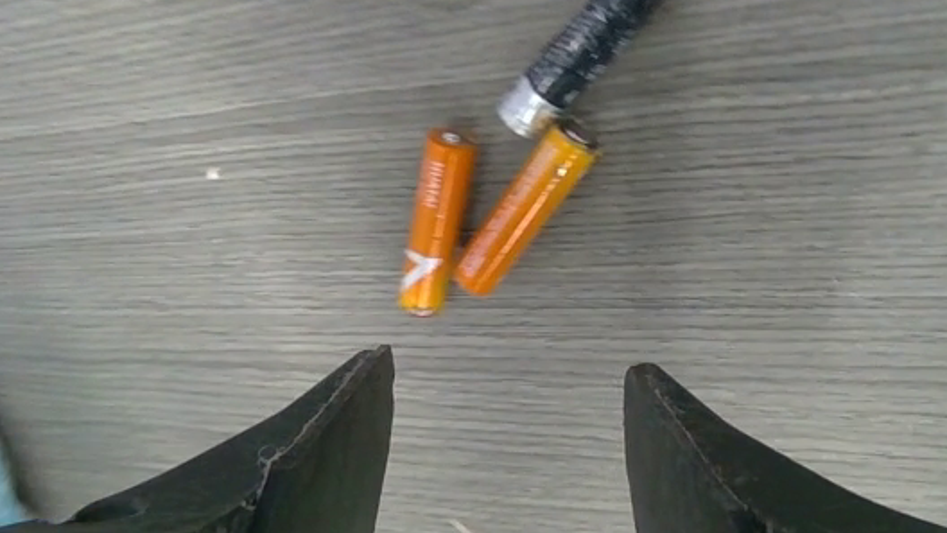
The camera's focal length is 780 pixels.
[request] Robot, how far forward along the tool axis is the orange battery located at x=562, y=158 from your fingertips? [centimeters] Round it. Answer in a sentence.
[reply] The forward offset of the orange battery located at x=562, y=158 from the gripper's fingertips along the approach axis is 3 centimeters.
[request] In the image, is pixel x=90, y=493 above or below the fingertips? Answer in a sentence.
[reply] In the image, pixel x=90, y=493 is below the fingertips.
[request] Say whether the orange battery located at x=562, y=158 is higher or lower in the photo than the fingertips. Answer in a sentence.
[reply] The orange battery located at x=562, y=158 is higher in the photo.
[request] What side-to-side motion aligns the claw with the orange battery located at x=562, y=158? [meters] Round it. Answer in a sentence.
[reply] The left/right displacement of the orange battery located at x=562, y=158 relative to the tool tip is 0.01 meters right.
